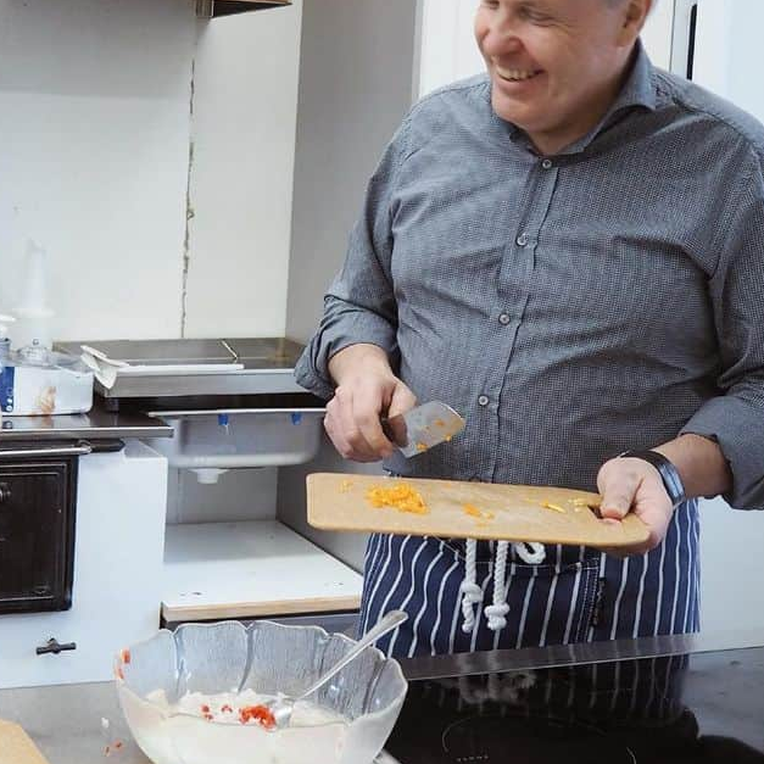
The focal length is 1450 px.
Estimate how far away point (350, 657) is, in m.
1.206
